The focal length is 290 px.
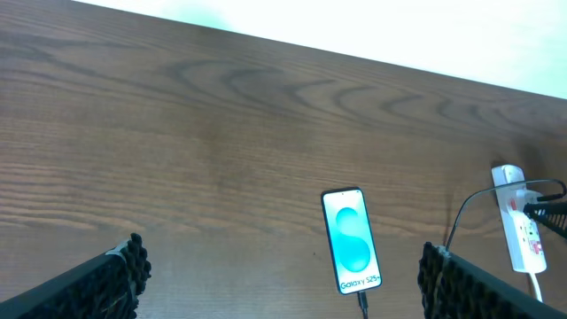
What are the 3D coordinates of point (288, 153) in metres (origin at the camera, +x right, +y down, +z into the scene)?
(0.004, -0.010, 0.485)

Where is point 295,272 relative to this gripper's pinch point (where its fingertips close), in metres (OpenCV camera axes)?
(0.015, 0.136, 0.338)

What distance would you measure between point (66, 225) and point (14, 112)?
6.84 inches

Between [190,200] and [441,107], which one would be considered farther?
[441,107]

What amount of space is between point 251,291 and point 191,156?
0.22 m

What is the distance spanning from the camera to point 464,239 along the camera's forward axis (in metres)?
0.53

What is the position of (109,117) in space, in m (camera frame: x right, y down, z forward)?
(-0.261, -0.063, 0.422)

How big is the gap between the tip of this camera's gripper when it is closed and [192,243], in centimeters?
34.7

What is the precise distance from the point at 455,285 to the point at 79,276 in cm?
9.9

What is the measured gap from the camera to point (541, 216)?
0.48 m

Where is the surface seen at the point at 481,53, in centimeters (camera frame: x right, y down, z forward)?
(39.6, -21.5, 57.7)

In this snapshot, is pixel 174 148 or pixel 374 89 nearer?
pixel 174 148

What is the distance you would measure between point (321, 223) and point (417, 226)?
0.610 feet

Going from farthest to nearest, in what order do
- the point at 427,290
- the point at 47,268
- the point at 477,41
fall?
the point at 477,41 → the point at 47,268 → the point at 427,290

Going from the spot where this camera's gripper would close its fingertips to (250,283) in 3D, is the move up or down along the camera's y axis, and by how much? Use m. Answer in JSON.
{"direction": "down", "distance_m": 0.143}

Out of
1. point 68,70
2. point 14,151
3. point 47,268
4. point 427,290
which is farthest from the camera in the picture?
point 68,70

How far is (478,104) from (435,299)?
2.304 ft

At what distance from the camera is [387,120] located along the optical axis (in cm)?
56.3

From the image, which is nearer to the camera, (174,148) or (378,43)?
(174,148)

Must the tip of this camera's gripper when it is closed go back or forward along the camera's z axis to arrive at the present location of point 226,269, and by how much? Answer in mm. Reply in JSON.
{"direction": "forward", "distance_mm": 312}

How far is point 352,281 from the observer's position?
44.7 centimetres

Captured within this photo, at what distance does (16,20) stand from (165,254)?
412 mm

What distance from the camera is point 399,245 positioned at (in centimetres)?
49.3

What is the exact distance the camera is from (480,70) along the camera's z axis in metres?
0.63

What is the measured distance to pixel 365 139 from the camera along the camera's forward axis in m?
0.54

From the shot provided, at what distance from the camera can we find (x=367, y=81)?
22.70 inches

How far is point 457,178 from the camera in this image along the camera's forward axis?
57.0 cm
